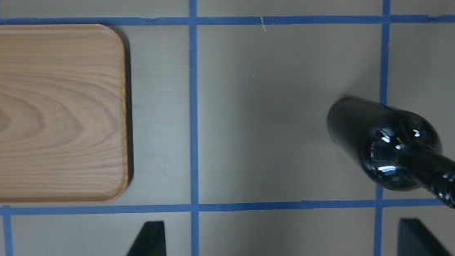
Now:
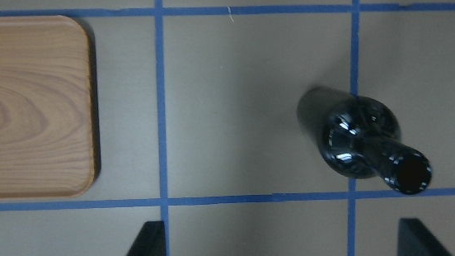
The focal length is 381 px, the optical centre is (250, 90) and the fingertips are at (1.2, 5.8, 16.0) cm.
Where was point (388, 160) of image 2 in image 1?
[442, 178]
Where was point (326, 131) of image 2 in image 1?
[368, 144]
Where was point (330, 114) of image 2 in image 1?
[371, 127]
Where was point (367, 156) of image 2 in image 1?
[412, 170]
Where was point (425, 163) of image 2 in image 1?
out of view
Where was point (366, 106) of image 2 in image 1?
[405, 119]
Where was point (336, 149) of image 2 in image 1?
[378, 161]
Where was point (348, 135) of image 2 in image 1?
[392, 149]
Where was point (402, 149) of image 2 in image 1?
[454, 167]
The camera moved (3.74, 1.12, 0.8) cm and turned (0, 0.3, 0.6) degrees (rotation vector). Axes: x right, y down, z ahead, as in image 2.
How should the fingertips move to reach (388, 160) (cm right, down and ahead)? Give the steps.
In image 1: (442, 178)
Lens distortion: small
With the camera's turn undone = (442, 178) rotated by (0, -0.3, -0.6) degrees = (440, 176)
Disparity in x = 440 - 388 = 52 px
Pixels from centre = 440 - 250 = 190 px
Depth = (focal length · move right - pixels from centre · move ahead) / disparity = (381 · 3.74 - 190 · 0.8) / 52 = (1424.94 - 152) / 52 = 1272.94 / 52 = 24.5 cm
Right of the camera = (x - centre x) · depth / focal length = (388 - 250) · 24.5 / 381 = 8.9 cm
Down from the camera = (y - centre y) · depth / focal length = (160 - 90) · 24.5 / 381 = 4.5 cm
Offset = (right, down, depth) - fingertips = (8.9, 4.5, 24.5) - (1.2, 5.8, 16.0) = (7.7, -1.3, 8.5) cm
Is that point where the fingertips would close? no
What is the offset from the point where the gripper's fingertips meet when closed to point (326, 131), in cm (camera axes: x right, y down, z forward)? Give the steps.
In image 1: (368, 144)
Lens distortion: small
With the camera's turn undone = (368, 144) rotated by (0, -0.3, -0.6) degrees = (366, 143)
Disparity in x = 366 - 326 = 40 px
Pixels from centre = 366 - 250 = 116 px
Depth = (focal length · move right - pixels from centre · move ahead) / disparity = (381 · 3.74 - 116 · 0.8) / 40 = (1424.94 - 92.8) / 40 = 1332.14 / 40 = 33.3 cm
Right of the camera = (x - centre x) · depth / focal length = (326 - 250) · 33.3 / 381 = 6.6 cm
Down from the camera = (y - centre y) · depth / focal length = (131 - 90) · 33.3 / 381 = 3.6 cm
Offset = (right, down, depth) - fingertips = (6.6, 3.6, 33.3) - (1.2, 5.8, 16.0) = (5.4, -2.2, 17.3) cm
Is that point where the fingertips would close? no
